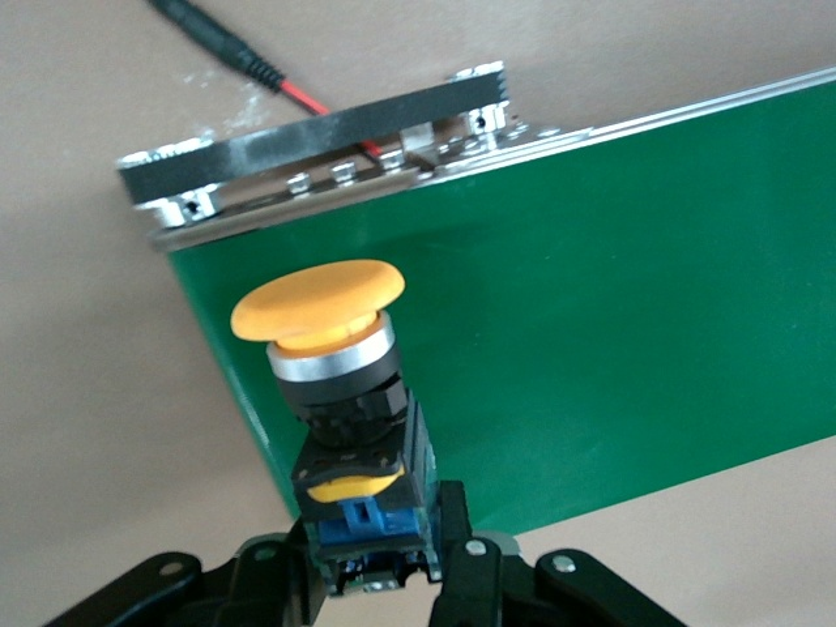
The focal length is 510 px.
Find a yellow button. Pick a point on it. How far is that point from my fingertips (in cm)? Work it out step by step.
Where the fingertips would meet: at (390, 510), depth ≈ 16.4 cm
Yellow button: at (315, 307), depth ≈ 10.1 cm
Forward = object depth - fingertip depth = 10.1 - 16.4 = -6.3 cm
Right of the fingertips ≈ -1.1 cm
Down from the fingertips ≈ -6.5 cm
Total distance = sqrt(forward^2 + right^2 + down^2) = sqrt((-6.3)^2 + (-1.1)^2 + (-6.5)^2) = 9.1 cm
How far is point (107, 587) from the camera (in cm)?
10.3
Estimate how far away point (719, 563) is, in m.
0.36
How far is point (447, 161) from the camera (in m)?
0.16
